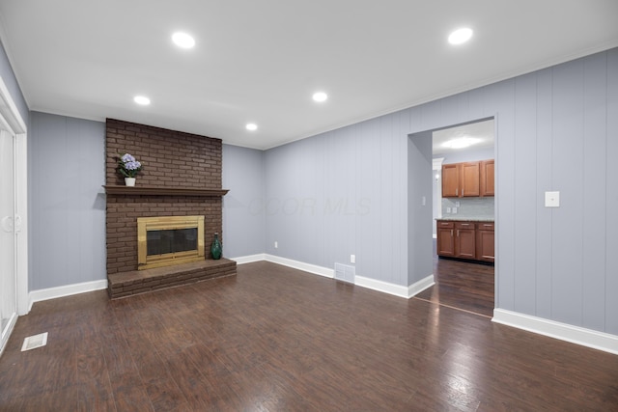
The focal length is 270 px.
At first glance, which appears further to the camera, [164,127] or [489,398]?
[164,127]

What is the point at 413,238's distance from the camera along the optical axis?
12.0 feet

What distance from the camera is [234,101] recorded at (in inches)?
133

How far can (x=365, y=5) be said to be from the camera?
1743mm

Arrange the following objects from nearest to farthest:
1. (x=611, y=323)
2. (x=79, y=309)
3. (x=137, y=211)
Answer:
(x=611, y=323) < (x=79, y=309) < (x=137, y=211)

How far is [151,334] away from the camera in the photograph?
101 inches

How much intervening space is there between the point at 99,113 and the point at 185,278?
8.67 feet

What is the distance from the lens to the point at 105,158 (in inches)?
158

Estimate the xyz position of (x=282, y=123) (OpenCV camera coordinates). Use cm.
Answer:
(-43, -132, 429)

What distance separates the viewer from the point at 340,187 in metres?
4.39

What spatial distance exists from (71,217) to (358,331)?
4157 mm

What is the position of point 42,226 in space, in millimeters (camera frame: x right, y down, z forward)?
(-3557, 270, 3566)

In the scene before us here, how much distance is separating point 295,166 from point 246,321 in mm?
3129

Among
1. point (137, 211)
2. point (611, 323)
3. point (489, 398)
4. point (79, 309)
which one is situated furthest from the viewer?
point (137, 211)

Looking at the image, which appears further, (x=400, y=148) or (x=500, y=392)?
(x=400, y=148)

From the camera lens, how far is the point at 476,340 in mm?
2408

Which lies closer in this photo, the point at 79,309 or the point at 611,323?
the point at 611,323

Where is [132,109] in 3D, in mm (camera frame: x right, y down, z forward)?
(-2368, -1298, 3598)

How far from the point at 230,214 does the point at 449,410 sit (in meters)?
4.71

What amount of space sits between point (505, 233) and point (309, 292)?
2.43 metres

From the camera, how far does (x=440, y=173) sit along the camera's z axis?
6906mm

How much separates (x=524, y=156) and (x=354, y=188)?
6.87ft

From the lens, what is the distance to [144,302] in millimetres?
3404
